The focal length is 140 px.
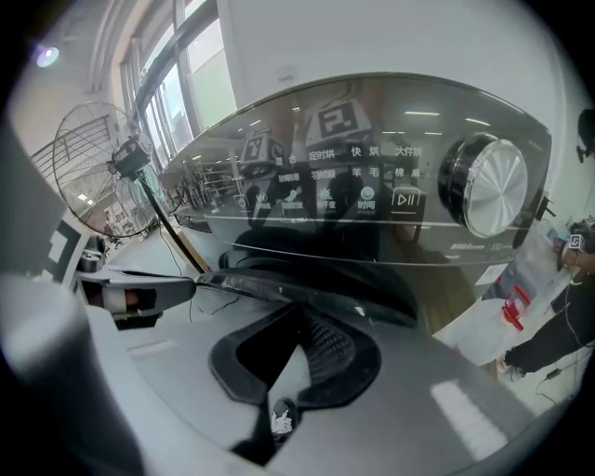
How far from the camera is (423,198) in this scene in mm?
71

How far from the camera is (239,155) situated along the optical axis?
10.0 centimetres

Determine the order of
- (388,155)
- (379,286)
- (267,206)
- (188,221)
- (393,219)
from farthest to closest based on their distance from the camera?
(188,221), (379,286), (267,206), (393,219), (388,155)

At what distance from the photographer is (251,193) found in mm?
119

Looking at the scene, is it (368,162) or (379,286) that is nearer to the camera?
(368,162)

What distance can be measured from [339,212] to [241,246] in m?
0.144

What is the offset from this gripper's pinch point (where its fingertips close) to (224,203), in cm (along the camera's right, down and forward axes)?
(-7.7, -8.7, 3.5)

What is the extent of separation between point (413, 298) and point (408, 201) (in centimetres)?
12.9

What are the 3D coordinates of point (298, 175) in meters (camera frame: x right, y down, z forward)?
(-0.001, -0.041, 0.094)

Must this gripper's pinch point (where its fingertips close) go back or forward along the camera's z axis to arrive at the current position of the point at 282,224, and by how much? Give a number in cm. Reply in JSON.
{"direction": "forward", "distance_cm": 2.2}

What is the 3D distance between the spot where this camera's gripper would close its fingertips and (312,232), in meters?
0.059

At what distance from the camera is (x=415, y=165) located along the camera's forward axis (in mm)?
63

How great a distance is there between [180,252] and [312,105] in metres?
1.462

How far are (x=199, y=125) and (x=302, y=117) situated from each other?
1949 millimetres

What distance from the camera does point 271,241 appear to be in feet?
0.492

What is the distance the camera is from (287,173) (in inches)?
3.77

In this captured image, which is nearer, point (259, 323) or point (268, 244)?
point (259, 323)

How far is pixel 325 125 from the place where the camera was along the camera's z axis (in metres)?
0.069

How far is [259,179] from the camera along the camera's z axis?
0.107 metres

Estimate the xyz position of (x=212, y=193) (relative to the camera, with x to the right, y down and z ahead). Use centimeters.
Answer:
(-10.0, -4.6, 14.2)

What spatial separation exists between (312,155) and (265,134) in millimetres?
37

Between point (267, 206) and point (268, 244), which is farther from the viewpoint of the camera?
point (268, 244)

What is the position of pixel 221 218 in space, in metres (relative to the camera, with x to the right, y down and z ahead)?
(-0.099, -0.019, 0.163)

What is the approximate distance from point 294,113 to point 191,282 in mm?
199

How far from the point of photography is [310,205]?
10.6cm

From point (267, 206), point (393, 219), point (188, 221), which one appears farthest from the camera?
point (188, 221)

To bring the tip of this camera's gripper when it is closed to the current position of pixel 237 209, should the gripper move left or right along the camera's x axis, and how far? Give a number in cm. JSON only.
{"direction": "left", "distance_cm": 5.9}
